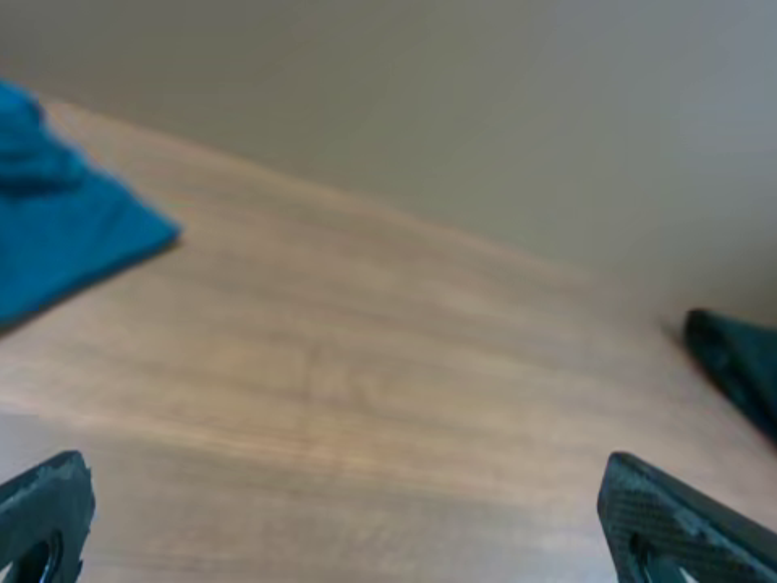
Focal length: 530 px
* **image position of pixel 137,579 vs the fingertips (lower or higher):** Lower.
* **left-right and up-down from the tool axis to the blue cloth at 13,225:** Left 8.5 in, down 1.5 in.
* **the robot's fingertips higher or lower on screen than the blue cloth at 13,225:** Lower.
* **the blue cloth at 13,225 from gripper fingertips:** 13.1 in.
